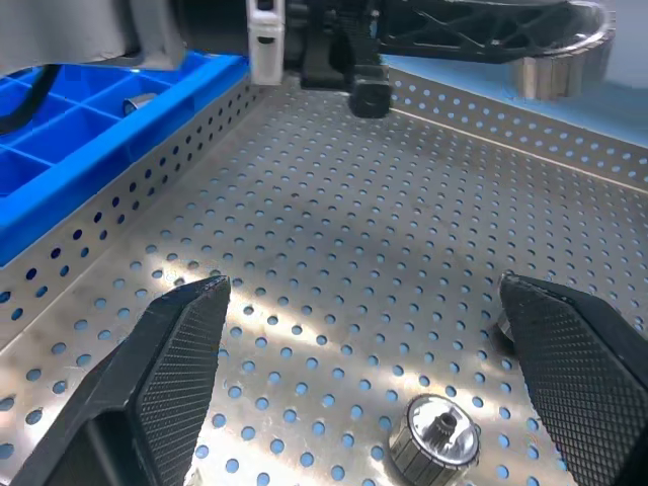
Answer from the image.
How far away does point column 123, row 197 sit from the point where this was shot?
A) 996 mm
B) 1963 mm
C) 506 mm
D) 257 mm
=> D
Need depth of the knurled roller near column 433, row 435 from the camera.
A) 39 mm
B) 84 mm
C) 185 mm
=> C
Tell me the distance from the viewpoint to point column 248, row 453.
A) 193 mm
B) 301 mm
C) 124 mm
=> A
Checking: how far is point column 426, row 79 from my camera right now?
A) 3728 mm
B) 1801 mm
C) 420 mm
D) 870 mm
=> C
